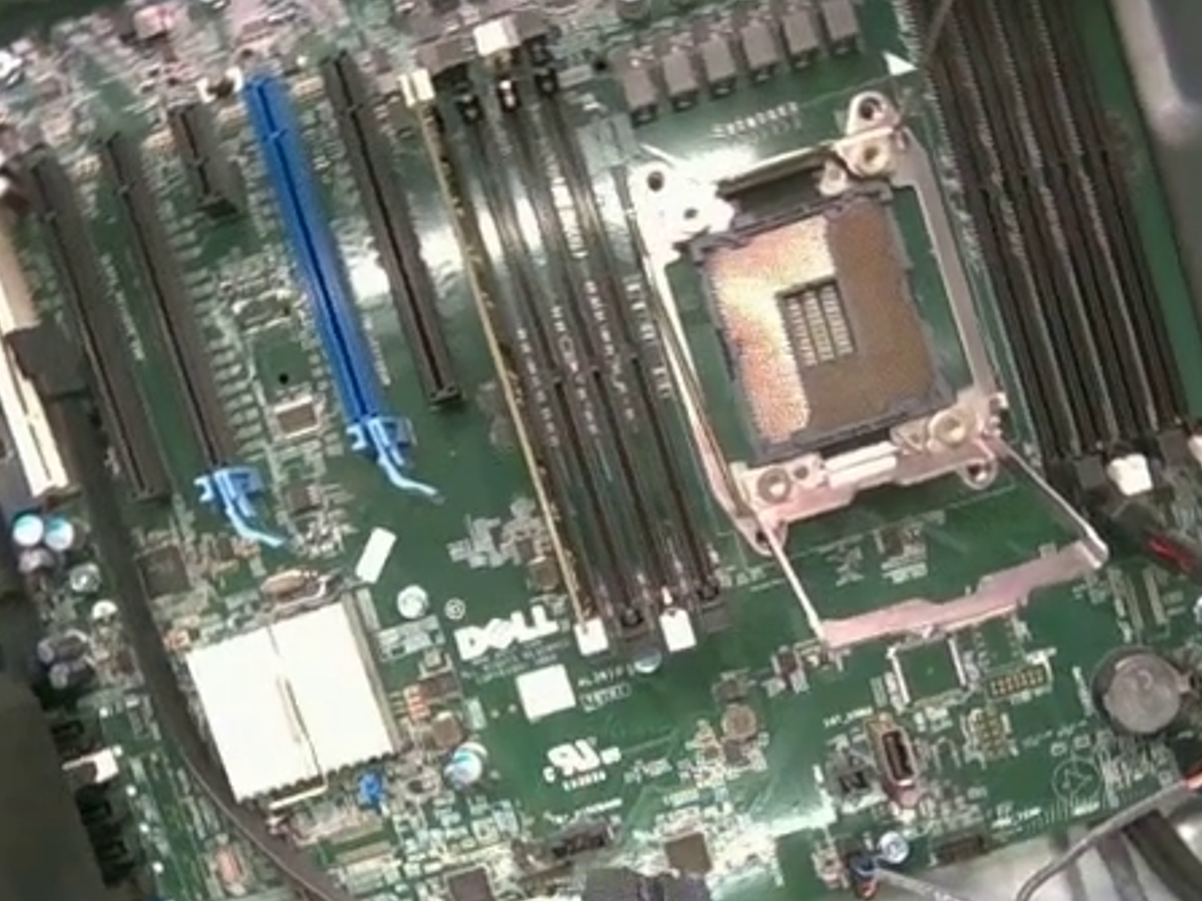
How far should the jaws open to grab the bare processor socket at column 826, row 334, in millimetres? 48 millimetres
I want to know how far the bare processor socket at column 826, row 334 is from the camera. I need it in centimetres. 26.8 centimetres
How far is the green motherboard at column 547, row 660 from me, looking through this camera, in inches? 11.0 inches
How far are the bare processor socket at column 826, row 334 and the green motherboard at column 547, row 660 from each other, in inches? 4.3 inches
